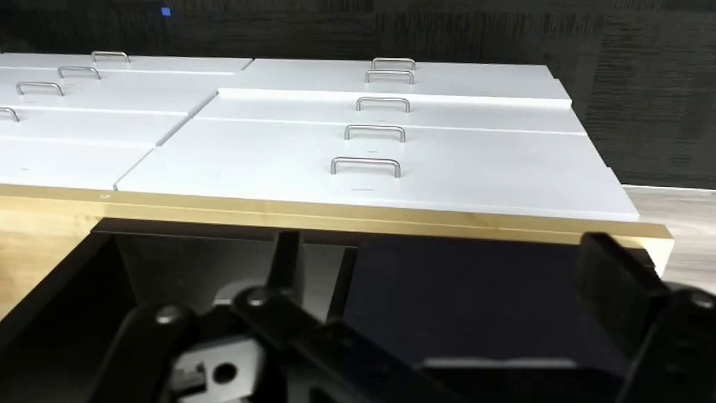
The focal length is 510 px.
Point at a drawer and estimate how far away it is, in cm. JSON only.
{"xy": [431, 113], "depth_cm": 102.0}
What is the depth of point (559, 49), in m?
1.363
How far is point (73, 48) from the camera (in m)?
1.566
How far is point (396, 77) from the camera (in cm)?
119.6
